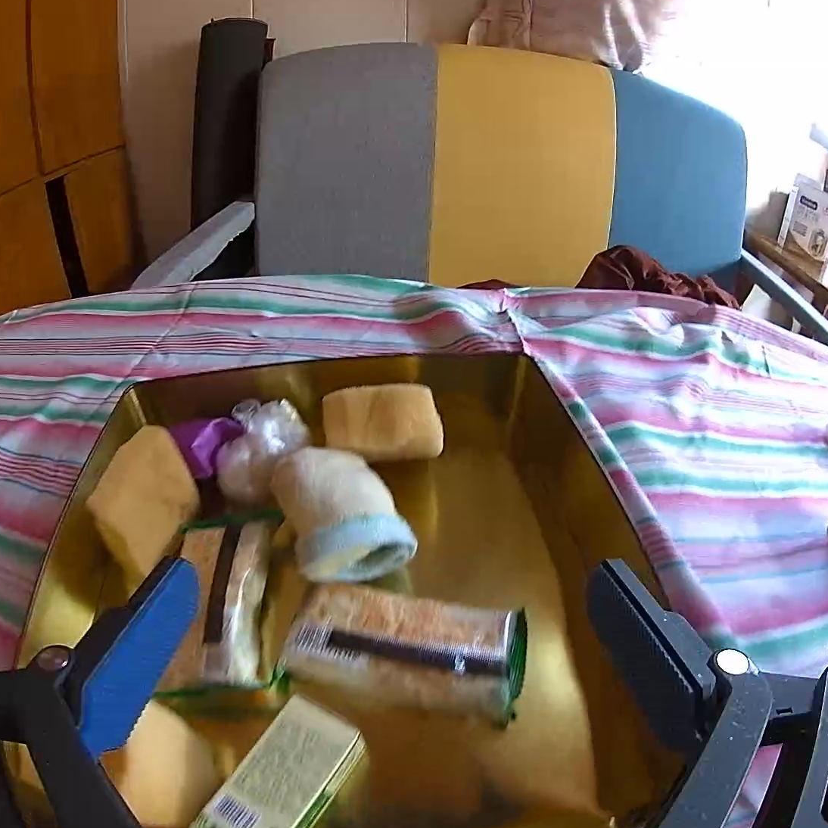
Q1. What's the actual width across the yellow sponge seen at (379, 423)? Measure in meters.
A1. Around 0.042 meters.

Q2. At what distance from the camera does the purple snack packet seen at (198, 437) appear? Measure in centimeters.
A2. Around 26.0 centimeters.

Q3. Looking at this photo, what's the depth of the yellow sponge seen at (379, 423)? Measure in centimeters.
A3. Around 25.2 centimeters.

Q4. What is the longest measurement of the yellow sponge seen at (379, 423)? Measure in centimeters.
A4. Around 6.4 centimeters.

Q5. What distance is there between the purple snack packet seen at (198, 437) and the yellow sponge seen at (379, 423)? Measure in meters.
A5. Around 0.109 meters.

